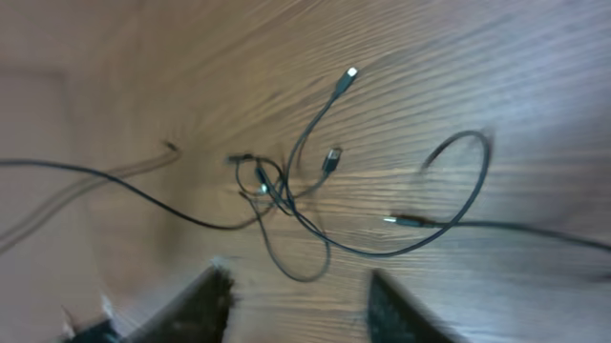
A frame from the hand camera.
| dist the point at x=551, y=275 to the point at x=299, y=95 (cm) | 32 |
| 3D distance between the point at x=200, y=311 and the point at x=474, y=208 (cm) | 29 |
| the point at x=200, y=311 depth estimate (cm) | 7 |
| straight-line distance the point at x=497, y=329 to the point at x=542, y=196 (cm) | 13 |
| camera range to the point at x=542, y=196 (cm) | 26 |
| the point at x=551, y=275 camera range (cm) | 26 |
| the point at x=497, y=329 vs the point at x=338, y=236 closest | point at x=497, y=329 |
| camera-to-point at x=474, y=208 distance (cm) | 29 |
